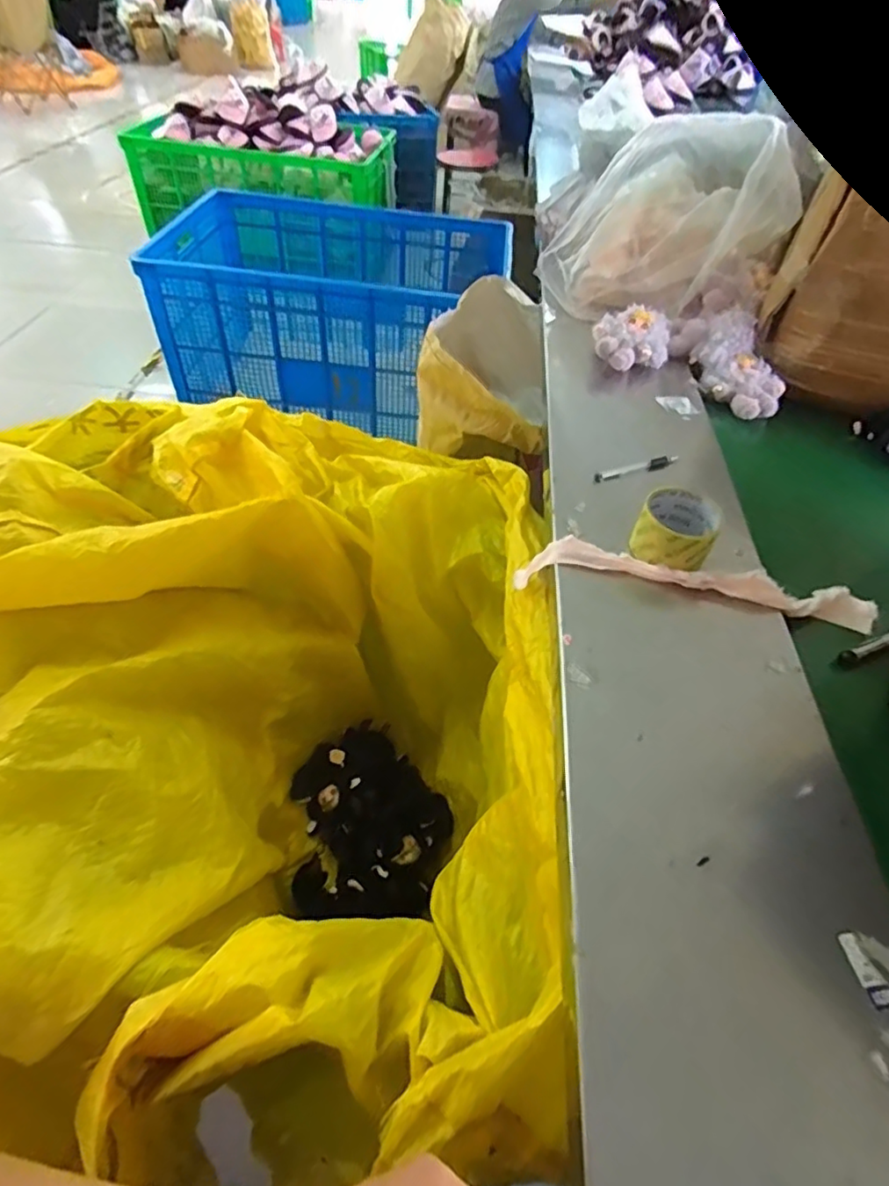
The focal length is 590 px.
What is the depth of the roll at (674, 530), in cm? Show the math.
Opposite edges: (638, 516), (714, 543)
Actual span ≈ 9.1 cm
Span in the image = √((714 - 638)² + (543 - 516)²) = 81 px
Depth = focal length · actual span / span in the image = 590 · 9.1 / 81 = 66.3 cm
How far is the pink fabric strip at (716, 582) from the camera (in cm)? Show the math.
Opposite edges: (526, 564), (879, 612)
Actual span ≈ 40.4 cm
Span in the image = √((879 - 526)² + (612 - 564)²) = 356 px
Depth = focal length · actual span / span in the image = 590 · 40.4 / 356 = 67.0 cm
